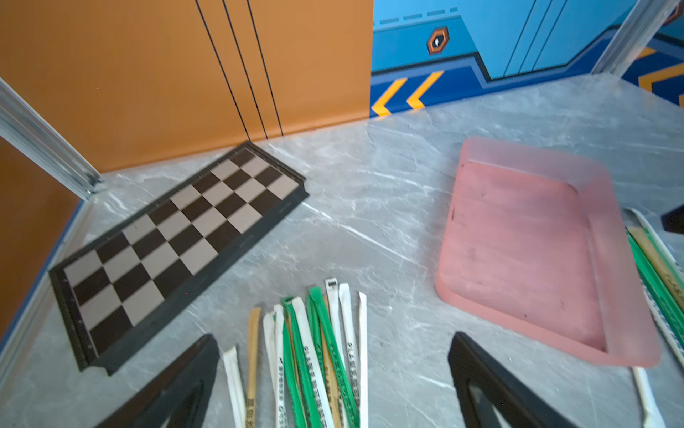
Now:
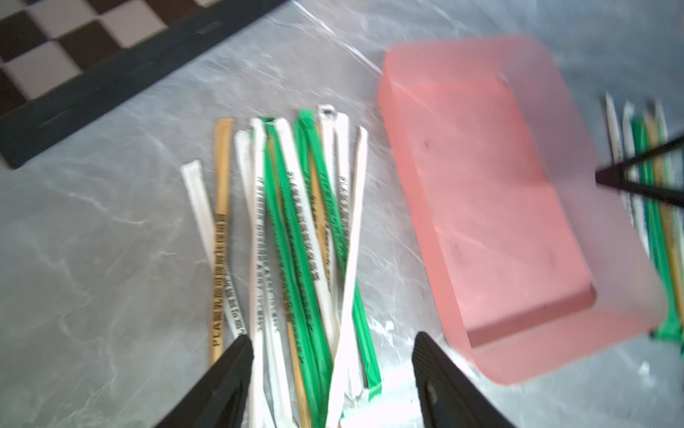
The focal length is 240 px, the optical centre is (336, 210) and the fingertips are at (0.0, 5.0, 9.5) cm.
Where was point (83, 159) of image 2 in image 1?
[156, 359]
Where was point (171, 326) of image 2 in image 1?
out of view
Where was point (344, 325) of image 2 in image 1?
out of view
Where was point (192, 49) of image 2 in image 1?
[234, 257]
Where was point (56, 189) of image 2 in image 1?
[135, 390]
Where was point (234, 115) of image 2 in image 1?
[262, 301]
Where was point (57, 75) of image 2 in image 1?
[150, 304]
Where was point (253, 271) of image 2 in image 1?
out of view
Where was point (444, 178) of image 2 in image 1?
[442, 326]
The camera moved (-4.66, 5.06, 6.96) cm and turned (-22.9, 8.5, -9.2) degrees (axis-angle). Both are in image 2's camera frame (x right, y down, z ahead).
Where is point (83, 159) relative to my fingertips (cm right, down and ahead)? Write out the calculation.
Match in image 1: (156, 359)
Lens distortion: small, but non-square pixels can throw off triangulation
Estimated depth: about 20.0 cm
Right of the camera: about -21.1 cm
Down from the camera: about -4.0 cm
From the fingertips = (right, down, depth) - fingertips = (-21.1, -4.0, 20.0) - (0.0, 5.0, 9.5) = (-21.1, -9.0, 10.5) cm
If I closed now, would that point be between the fingertips? no
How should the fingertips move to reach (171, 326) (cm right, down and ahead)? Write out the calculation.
Match in image 1: out of view, so can't triangulate
Estimated depth: about 17.9 cm
Right of the camera: about -12.3 cm
Down from the camera: about 8.1 cm
From the fingertips = (right, down, depth) - fingertips = (-12.3, 8.1, 17.9) - (0.0, 5.0, 9.5) = (-12.3, 3.1, 8.4) cm
If I closed now, would that point be between the fingertips? no
